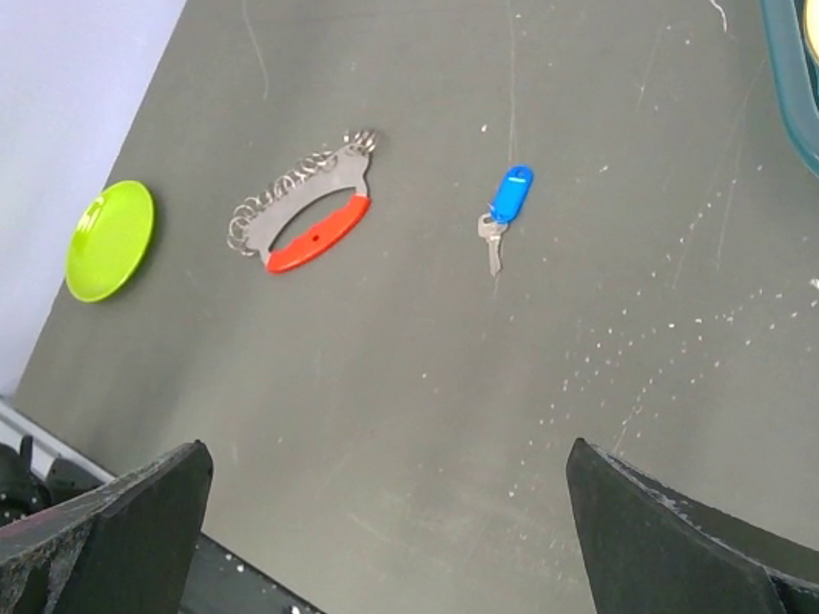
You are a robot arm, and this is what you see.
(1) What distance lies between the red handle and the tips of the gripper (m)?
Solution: around 0.421 m
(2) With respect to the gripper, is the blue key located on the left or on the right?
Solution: right
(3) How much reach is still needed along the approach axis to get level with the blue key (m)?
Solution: around 0.311 m
